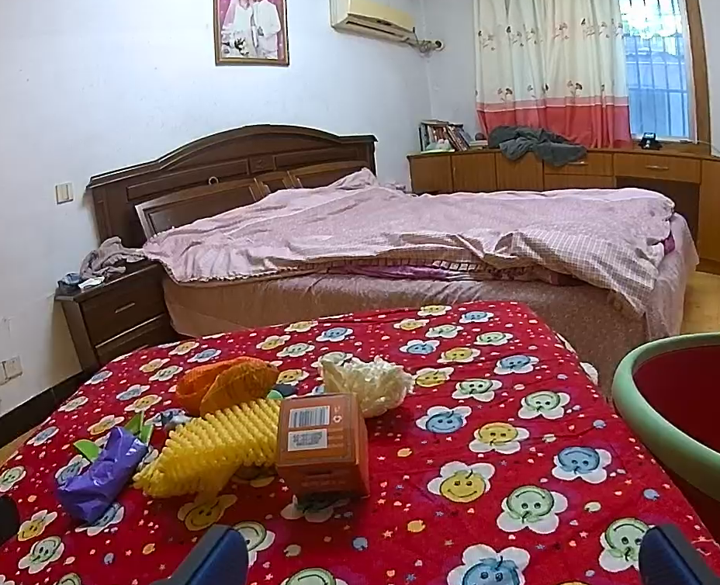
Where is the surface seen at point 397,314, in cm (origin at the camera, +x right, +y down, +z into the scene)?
(4.6, 2.7, 57.9)

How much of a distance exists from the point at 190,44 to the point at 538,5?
101.64 inches

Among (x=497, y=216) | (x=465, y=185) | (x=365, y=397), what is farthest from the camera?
(x=465, y=185)

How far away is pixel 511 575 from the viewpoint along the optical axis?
17.9cm

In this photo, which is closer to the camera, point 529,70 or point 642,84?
point 642,84

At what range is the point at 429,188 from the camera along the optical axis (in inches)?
154.12

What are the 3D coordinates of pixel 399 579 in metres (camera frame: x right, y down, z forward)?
(0.015, 0.132, 0.192)

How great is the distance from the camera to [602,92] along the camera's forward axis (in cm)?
303.6

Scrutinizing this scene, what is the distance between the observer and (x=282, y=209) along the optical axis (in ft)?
8.100

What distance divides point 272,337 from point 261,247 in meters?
1.253

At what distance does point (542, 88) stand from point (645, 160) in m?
1.056

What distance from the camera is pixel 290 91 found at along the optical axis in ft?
9.693

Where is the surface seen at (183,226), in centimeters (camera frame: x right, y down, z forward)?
(-90.5, -36.7, 232.1)

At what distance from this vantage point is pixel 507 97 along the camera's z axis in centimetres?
357.0

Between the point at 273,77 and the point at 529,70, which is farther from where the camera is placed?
the point at 529,70

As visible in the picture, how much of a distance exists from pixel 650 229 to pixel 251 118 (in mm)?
2292

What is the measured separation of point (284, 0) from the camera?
278.0 cm

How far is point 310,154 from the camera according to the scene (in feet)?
10.042

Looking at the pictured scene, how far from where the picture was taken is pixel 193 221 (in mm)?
2392

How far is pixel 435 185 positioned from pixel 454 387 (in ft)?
12.023

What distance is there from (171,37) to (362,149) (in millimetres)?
1649

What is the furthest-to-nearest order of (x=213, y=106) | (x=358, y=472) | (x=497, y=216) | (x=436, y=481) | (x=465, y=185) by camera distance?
(x=465, y=185)
(x=213, y=106)
(x=497, y=216)
(x=436, y=481)
(x=358, y=472)

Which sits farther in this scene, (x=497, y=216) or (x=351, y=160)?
(x=351, y=160)
